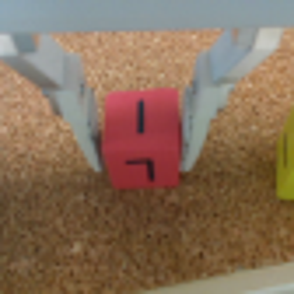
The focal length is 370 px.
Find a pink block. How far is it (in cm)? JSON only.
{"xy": [141, 145], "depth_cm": 15.0}
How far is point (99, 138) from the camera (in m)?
0.180
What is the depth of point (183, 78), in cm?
22.1
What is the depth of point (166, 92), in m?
0.161
